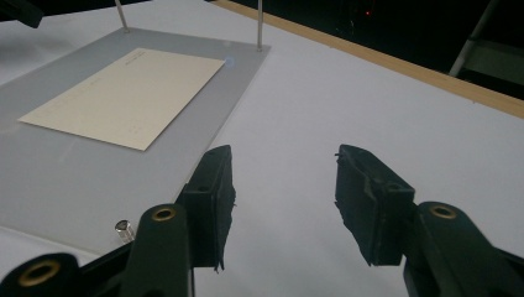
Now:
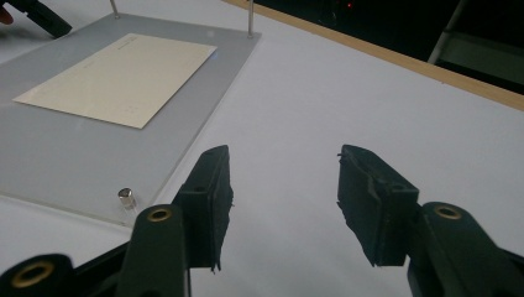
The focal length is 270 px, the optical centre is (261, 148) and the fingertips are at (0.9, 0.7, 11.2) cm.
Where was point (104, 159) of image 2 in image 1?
[104, 185]
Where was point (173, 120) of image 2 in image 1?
[178, 141]
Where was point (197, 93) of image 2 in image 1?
[203, 111]
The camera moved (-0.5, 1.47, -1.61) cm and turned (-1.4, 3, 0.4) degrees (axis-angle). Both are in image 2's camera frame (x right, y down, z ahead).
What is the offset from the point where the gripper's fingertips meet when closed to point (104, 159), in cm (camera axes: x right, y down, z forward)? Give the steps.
Same point in image 1: (104, 185)
Lens distortion: small
With the camera's turn undone = (104, 185) rotated by (1.4, -3, -0.4) degrees = (85, 181)
Disparity in y = 181 - 159 = 22 px
Pixels from centre = 181 - 148 = 33 px
Depth = (focal length * move down - pixels from centre * move ahead) / disparity = (270 * 1.47 - 33 * (-1.61)) / 22 = (396.9 - (-53.13)) / 22 = 450.03 / 22 = 20.5 cm
Right of the camera = (x - centre x) * depth / focal length = (104 - 261) * 20.5 / 270 = -11.9 cm
Down from the camera = (y - centre y) * depth / focal length = (159 - 148) * 20.5 / 270 = 0.8 cm
Offset = (right, down, depth) - fingertips = (-11.9, 0.8, 20.5) - (0.9, 0.7, 11.2) = (-12.8, 0.1, 9.3) cm
Would closing now pinch that exact spot? no
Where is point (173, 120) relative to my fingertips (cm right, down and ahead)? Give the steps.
Same point in image 1: (178, 141)
Lens distortion: small
With the camera's turn undone = (178, 141) rotated by (1.4, -3, -0.4) degrees = (162, 135)
Disparity in y = 135 - 120 = 15 px
Pixels from centre = 135 - 148 = -13 px
Depth = (focal length * move down - pixels from centre * move ahead) / disparity = (270 * 1.47 - (-13) * (-1.61)) / 15 = (396.9 - 20.93) / 15 = 375.97 / 15 = 25.1 cm
Right of the camera = (x - centre x) * depth / focal length = (173 - 261) * 25.1 / 270 = -8.2 cm
Down from the camera = (y - centre y) * depth / focal length = (120 - 148) * 25.1 / 270 = -2.6 cm
Offset = (right, down, depth) - fingertips = (-8.2, -2.6, 25.1) - (0.9, 0.7, 11.2) = (-9.1, -3.3, 13.9) cm
Would closing now pinch that exact spot? no
